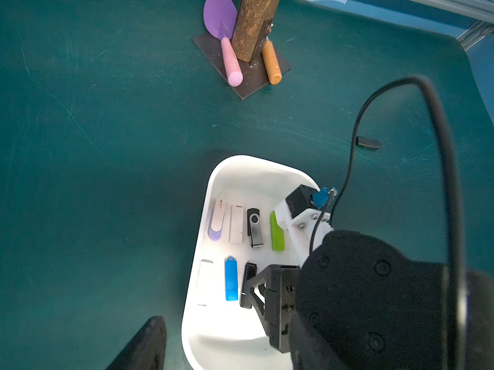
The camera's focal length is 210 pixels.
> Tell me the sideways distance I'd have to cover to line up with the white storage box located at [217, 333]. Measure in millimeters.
15 millimeters to the left.
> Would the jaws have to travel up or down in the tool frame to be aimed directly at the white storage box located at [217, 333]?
Down.
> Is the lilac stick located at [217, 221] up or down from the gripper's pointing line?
Down.
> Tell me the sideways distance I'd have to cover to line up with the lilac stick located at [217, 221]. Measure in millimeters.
17 millimeters to the left.
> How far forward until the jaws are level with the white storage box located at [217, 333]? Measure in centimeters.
10.2 centimeters.
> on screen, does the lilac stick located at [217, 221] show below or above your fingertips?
Above.
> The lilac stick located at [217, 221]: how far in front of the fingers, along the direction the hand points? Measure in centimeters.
18.8 centimeters.
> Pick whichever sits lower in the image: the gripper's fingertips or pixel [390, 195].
The gripper's fingertips.
